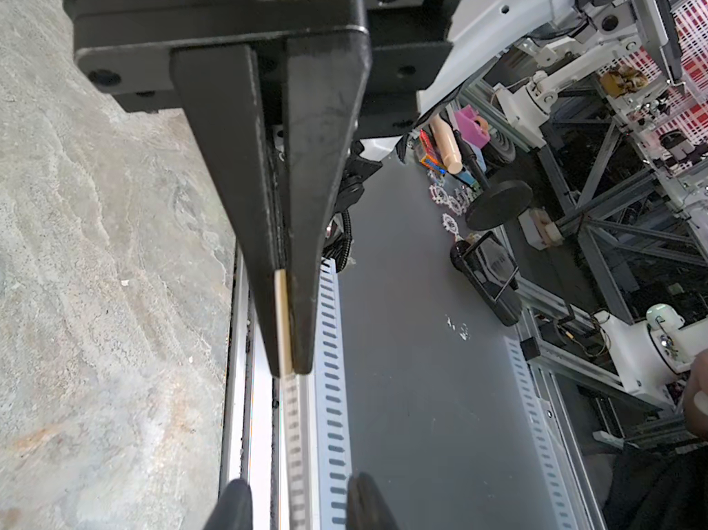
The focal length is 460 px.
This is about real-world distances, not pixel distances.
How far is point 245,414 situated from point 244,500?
33.5 centimetres

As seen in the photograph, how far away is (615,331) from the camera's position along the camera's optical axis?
100.5 cm

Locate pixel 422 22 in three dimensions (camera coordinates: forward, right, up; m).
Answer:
(0.137, 0.020, 0.068)

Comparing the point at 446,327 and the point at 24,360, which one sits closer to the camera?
the point at 24,360

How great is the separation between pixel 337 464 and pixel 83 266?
0.281m

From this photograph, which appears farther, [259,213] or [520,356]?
[520,356]

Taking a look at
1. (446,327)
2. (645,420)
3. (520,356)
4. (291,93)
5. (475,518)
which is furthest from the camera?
(645,420)

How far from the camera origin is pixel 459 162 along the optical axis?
2.777 feet

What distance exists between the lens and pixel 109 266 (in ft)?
1.220

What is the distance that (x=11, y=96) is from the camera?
0.375 metres

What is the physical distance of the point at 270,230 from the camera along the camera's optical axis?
0.374 ft

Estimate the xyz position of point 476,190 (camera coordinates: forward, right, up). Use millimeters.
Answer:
(976, 243, 144)

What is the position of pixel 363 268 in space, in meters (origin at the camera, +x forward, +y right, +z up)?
(0.606, 0.008, -0.004)

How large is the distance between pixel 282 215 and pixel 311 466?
1.155 feet

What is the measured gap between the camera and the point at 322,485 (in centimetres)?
42.0

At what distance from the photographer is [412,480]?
0.501 m

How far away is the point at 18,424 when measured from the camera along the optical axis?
0.930ft

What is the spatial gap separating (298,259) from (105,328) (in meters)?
0.299

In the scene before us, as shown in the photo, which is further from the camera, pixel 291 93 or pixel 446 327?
pixel 446 327

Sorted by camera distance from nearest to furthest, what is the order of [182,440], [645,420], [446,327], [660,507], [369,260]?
[182,440] → [369,260] → [446,327] → [660,507] → [645,420]

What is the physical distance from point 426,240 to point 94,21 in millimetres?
670

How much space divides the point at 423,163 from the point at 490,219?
6.02 inches

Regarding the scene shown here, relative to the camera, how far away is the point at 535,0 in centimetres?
33.8
